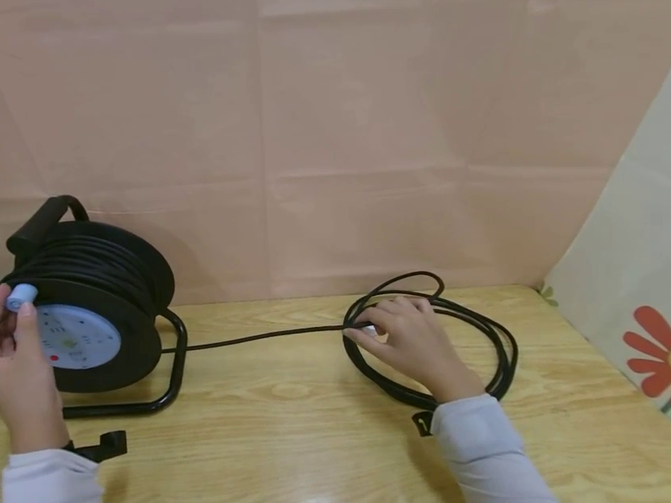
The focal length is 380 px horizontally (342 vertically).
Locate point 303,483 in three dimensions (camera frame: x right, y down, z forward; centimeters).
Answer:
(-3.9, 30.8, 45.2)

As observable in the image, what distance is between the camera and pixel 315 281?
0.746m

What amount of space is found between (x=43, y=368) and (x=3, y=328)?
7.8 cm

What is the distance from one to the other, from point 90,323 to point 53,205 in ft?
0.523

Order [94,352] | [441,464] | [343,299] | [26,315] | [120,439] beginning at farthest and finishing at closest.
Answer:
1. [343,299]
2. [441,464]
3. [94,352]
4. [120,439]
5. [26,315]

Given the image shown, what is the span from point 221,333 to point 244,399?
0.460ft

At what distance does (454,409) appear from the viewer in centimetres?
42.0

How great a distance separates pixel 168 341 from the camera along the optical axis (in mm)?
589

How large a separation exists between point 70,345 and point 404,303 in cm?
42.4

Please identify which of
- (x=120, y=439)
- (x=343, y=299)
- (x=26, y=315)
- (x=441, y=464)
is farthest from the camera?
(x=343, y=299)

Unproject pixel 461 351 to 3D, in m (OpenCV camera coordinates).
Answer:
(0.200, 0.180, 0.674)

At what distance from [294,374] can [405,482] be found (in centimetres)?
20.5

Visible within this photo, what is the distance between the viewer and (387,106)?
0.532 m

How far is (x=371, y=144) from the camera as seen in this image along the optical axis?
0.567 m

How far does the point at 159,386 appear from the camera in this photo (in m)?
0.523

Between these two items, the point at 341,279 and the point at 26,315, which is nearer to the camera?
the point at 26,315

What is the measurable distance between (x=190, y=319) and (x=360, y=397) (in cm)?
32.0

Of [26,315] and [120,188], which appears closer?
[26,315]

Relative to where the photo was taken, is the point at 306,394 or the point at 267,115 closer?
the point at 267,115

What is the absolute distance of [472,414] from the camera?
414 millimetres

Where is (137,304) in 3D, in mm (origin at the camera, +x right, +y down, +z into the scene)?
(-241, 72, 428)

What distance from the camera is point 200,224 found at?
0.594 m

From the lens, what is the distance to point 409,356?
0.451 metres
